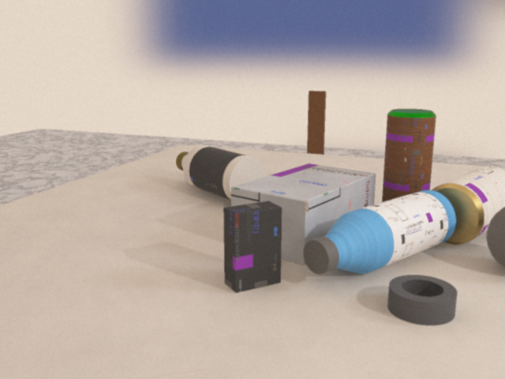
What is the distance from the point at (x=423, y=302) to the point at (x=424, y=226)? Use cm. 12.8
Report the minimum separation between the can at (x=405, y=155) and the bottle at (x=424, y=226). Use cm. 1.7
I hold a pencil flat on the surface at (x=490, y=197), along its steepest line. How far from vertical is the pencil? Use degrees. 32
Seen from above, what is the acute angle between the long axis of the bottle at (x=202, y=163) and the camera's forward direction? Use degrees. 38
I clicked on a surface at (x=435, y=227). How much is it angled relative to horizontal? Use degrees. 82
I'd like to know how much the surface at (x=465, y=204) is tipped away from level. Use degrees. 90
